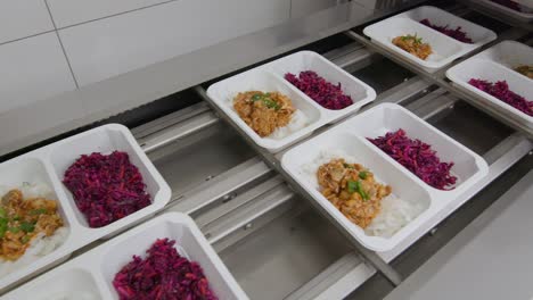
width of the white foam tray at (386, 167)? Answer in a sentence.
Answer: From the image, the width of the white foam tray at (386, 167) is estimated at 166 mm.
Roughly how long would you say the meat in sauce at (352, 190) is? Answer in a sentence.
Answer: The overall length of the meat in sauce at (352, 190) works out to 78 mm.
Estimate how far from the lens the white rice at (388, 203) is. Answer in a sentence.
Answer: The camera is separated from the white rice at (388, 203) by 569 mm.
